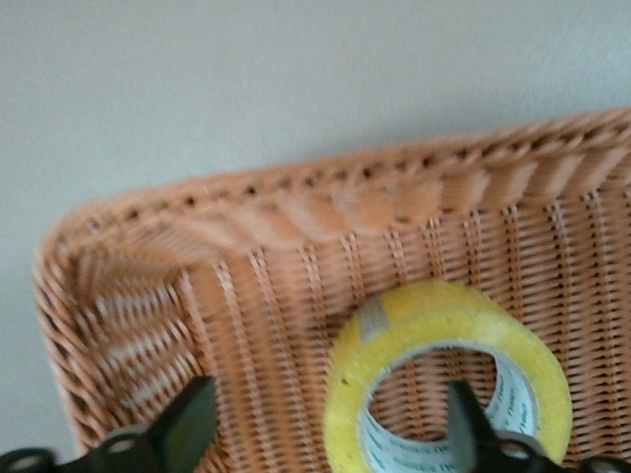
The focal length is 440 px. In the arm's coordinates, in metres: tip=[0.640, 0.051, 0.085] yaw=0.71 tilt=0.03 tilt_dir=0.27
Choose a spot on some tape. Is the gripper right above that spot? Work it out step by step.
Tape: at (385, 471)
Where the gripper would land: (335, 376)
Offset right in the picture ≈ 0.022 m
Offset up in the picture ≈ -0.052 m
Picture right, in the arm's axes = (cos(yaw), sin(yaw)) = (cos(0.71), sin(0.71)) = (0.758, 0.652)
Picture up, in the arm's axes = (-sin(yaw), cos(yaw)) = (-0.652, 0.758)
Move = offset right * picture right + offset up * picture up = 0.022 * (0.758, 0.652) + (-0.052) * (-0.652, 0.758) = (0.051, -0.025) m
Target = tip + move = (0.640, 0.051) + (0.051, -0.025) = (0.691, 0.026) m
Length of the move = sqrt(0.051^2 + (-0.025)^2) = 0.057 m
Lined up (within 0.02 m)? 0.057 >= 0.02, so no
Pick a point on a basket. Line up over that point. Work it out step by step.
Basket: at (583, 218)
Where the gripper would land: (335, 376)
Offset right in the picture ≈ 0.133 m
Offset up in the picture ≈ 0.063 m
Picture right, in the arm's axes = (cos(yaw), sin(yaw)) = (cos(0.71), sin(0.71)) = (0.758, 0.652)
Picture up, in the arm's axes = (-sin(yaw), cos(yaw)) = (-0.652, 0.758)
Move = offset right * picture right + offset up * picture up = 0.133 * (0.758, 0.652) + 0.063 * (-0.652, 0.758) = (0.060, 0.134) m
Target = tip + move = (0.640, 0.051) + (0.060, 0.134) = (0.700, 0.185) m
Length of the move = sqrt(0.060^2 + 0.134^2) = 0.147 m
Lined up to begin with (within 0.02 m)? 0.147 >= 0.02, so no
